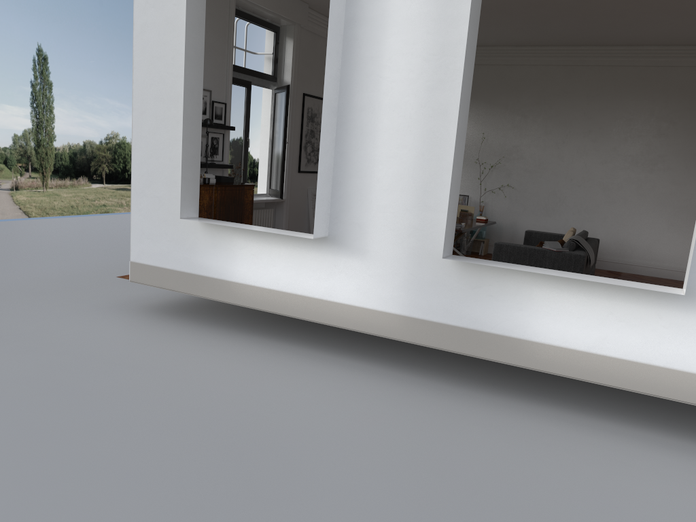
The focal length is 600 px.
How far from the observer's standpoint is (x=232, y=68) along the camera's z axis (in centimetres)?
834

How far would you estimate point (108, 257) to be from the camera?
1063 centimetres

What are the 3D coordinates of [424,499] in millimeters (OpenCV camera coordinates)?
(480, 1416, 3781)

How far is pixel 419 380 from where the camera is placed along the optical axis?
5.86 m

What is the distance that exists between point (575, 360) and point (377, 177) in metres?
2.39

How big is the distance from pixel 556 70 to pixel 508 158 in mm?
1782

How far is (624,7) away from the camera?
8.31 meters

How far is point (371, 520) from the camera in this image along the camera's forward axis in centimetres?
352

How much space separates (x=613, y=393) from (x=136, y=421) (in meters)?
4.45

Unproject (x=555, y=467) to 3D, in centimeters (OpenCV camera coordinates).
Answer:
(149, 139, 434)

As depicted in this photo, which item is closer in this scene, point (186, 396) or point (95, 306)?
point (186, 396)

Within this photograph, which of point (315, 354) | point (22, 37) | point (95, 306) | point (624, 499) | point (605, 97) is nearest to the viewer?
point (624, 499)

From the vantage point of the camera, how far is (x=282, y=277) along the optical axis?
6291 millimetres

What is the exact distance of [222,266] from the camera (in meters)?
6.62

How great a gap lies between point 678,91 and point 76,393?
34.3 ft

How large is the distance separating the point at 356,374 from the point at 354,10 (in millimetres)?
3420

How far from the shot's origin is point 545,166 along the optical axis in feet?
37.7

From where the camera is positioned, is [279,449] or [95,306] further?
[95,306]

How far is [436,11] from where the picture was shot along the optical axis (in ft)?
17.1

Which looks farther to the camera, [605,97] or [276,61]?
[605,97]

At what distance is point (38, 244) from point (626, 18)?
1068cm

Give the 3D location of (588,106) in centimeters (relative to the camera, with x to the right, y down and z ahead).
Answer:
(440, -307, 1104)

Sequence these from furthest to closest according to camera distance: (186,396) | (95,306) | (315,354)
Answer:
(95,306) → (315,354) → (186,396)
